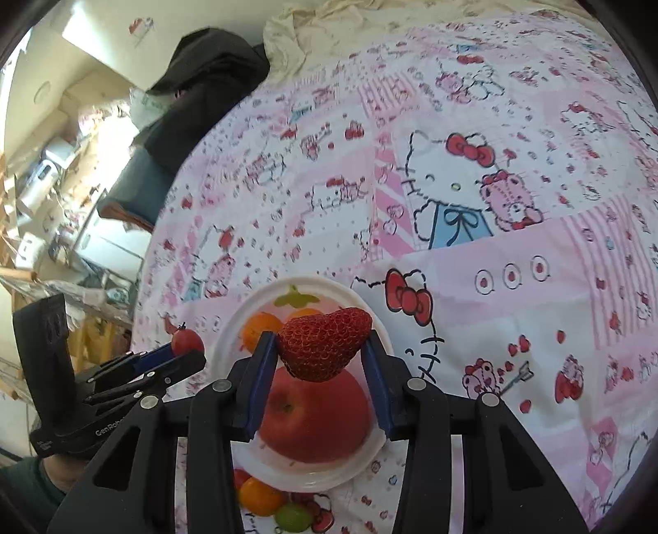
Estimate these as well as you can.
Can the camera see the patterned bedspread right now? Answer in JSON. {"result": true}
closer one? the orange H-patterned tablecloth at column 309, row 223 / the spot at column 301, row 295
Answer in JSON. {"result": null}
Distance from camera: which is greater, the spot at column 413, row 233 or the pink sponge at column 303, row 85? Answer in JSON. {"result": null}
